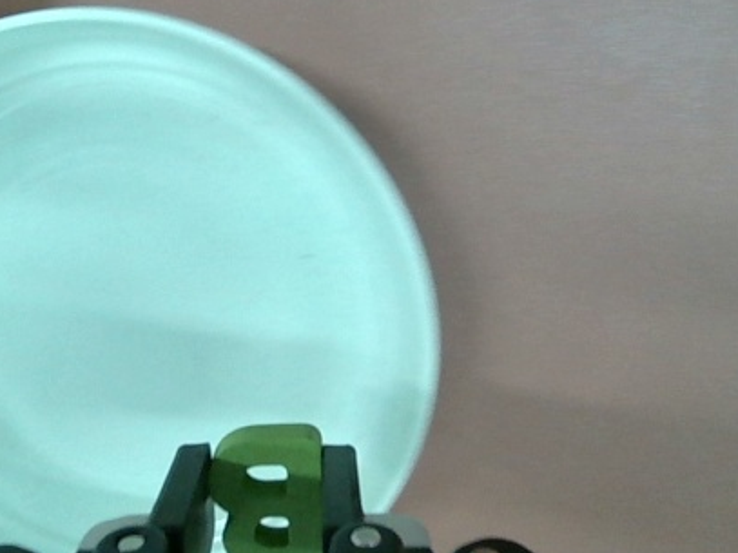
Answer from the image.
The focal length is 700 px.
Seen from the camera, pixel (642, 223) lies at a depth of 22.7 centimetres.
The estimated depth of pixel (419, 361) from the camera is 21.2 centimetres.
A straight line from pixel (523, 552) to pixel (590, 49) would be 15.4 centimetres long.
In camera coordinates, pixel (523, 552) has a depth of 11.6 centimetres.
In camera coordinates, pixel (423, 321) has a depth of 20.9 centimetres.
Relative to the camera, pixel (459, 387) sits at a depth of 24.3 centimetres.
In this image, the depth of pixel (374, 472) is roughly 22.4 centimetres.
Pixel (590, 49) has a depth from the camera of 21.2 centimetres.
